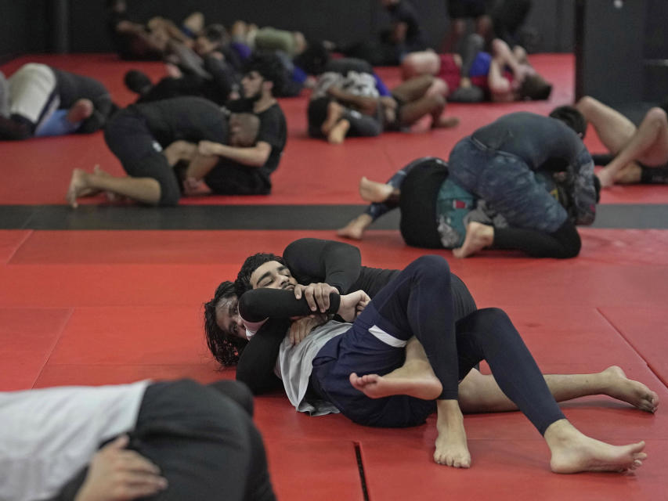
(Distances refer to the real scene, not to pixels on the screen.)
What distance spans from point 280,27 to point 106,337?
2300cm

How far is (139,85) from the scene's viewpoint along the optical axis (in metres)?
17.3

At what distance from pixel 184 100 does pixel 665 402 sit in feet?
21.3

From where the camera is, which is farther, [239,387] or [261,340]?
[261,340]

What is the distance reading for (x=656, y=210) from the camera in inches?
474

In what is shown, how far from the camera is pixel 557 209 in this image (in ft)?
31.7

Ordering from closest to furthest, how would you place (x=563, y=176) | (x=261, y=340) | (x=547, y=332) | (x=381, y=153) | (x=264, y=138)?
1. (x=261, y=340)
2. (x=547, y=332)
3. (x=563, y=176)
4. (x=264, y=138)
5. (x=381, y=153)

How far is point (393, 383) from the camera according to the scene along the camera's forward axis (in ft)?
17.2

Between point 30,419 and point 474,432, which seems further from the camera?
point 474,432

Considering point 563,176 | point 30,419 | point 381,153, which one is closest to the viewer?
point 30,419

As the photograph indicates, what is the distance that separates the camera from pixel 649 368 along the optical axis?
6.94m

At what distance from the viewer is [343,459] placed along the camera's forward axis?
5.53 metres

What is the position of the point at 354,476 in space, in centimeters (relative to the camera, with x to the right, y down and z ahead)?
(6, 65, 533)

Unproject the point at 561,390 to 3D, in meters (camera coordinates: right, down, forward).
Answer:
(0.76, 0.47, 6.21)

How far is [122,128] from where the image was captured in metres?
12.0

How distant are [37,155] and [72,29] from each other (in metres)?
15.2

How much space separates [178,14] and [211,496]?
26.4 meters

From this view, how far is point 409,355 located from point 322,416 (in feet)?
2.07

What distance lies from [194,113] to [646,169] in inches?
135

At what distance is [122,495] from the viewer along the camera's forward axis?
3.58 metres

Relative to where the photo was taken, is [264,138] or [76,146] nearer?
[264,138]

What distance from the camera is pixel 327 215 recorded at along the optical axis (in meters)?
11.8

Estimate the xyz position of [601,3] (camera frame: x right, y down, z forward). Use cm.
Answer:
(270, -249, 1869)
